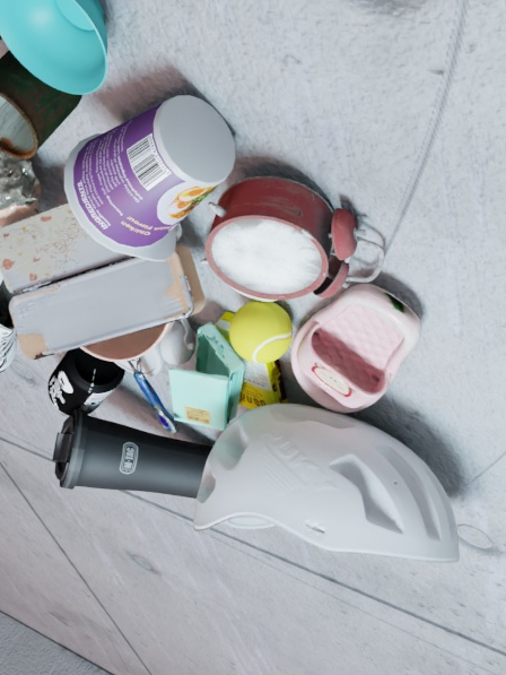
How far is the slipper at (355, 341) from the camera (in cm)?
101.2
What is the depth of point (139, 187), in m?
0.86
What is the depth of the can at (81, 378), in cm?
139.8
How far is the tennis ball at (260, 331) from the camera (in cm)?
106.4
